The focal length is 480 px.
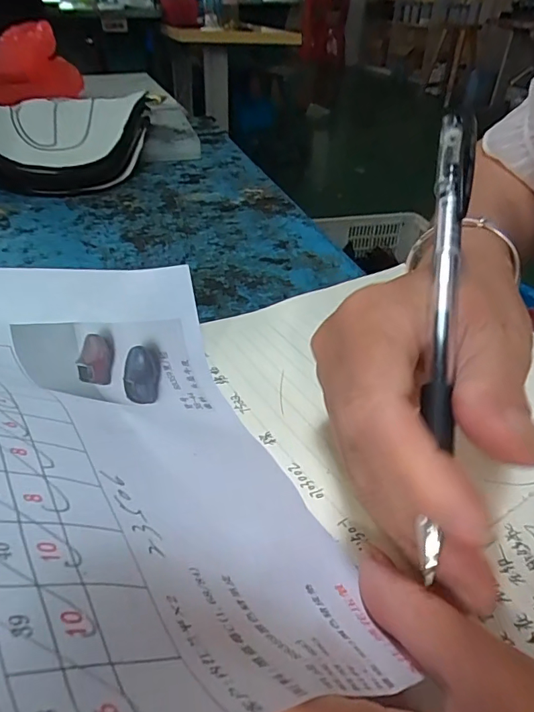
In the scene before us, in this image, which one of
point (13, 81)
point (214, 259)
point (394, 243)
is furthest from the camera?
point (394, 243)

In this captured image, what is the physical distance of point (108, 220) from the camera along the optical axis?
40.9 centimetres

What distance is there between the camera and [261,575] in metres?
0.128

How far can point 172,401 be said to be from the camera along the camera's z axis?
20.7 cm

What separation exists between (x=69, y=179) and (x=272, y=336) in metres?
0.312

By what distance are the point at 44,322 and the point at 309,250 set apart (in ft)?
0.734

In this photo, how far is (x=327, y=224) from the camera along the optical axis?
5.250ft

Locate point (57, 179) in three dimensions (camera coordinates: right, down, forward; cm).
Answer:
(-19.8, -16.7, 45.2)

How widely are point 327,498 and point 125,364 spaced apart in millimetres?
105

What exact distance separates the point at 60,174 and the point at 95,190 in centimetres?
3.3

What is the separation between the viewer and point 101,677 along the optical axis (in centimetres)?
7.0

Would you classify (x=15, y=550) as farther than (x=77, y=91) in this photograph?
No

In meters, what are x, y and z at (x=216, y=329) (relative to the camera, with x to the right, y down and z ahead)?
(-0.028, -0.015, 0.267)

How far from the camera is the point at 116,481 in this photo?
0.407ft

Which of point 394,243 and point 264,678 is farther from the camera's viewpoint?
point 394,243

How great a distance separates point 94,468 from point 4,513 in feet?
0.109

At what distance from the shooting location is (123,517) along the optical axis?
112 mm

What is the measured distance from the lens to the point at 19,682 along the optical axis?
2.46 inches

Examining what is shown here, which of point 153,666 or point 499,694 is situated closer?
point 153,666

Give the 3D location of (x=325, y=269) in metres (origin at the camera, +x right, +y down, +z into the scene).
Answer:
(0.043, -0.064, 0.351)

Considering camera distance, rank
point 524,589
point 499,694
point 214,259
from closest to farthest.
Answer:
point 499,694 < point 524,589 < point 214,259

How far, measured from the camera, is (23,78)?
2.439 feet

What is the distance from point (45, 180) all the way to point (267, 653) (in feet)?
1.529
